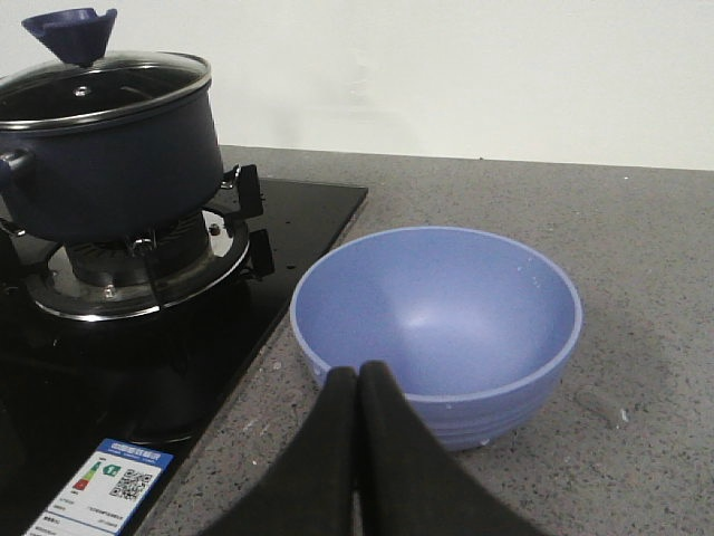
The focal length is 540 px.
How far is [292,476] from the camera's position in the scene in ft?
0.243

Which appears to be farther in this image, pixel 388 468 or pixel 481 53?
pixel 481 53

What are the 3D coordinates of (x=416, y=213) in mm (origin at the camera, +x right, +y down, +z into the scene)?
(54, -41, 528)

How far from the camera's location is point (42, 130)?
1.083 ft

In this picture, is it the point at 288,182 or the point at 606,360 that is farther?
the point at 288,182

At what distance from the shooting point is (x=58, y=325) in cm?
40.4

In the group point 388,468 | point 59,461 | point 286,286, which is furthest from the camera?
point 286,286

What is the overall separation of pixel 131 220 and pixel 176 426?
0.475 ft

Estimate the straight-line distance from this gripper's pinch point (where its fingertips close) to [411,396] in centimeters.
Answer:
11.6

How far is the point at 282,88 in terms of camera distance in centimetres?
66.6

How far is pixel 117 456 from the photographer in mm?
302

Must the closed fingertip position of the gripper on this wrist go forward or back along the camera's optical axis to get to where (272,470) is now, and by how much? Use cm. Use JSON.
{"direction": "back", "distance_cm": 4.1}

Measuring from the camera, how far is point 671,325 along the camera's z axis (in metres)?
0.367

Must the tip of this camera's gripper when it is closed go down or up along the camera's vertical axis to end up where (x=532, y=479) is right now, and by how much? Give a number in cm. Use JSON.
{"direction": "down", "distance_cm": 8.0}

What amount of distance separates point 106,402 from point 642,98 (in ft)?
1.794

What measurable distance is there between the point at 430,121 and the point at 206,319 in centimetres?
36.3

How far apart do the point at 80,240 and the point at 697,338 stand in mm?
414

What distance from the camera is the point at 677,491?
0.266 meters

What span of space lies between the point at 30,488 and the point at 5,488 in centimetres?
1.4

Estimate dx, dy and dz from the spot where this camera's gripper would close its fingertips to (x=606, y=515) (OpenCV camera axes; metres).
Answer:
(0.114, 0.089, 0.140)

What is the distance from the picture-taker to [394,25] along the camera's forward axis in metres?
0.588

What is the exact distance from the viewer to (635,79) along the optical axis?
1.792 ft

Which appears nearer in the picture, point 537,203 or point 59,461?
point 59,461

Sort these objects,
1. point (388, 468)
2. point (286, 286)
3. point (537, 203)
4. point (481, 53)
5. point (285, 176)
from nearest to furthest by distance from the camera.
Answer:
point (388, 468)
point (286, 286)
point (537, 203)
point (481, 53)
point (285, 176)

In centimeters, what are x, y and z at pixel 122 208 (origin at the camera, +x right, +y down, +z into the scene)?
(-16.0, -3.2, 36.8)

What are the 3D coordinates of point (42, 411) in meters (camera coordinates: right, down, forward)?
(-0.192, 0.093, 0.333)

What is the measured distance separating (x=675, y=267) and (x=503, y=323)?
0.180m
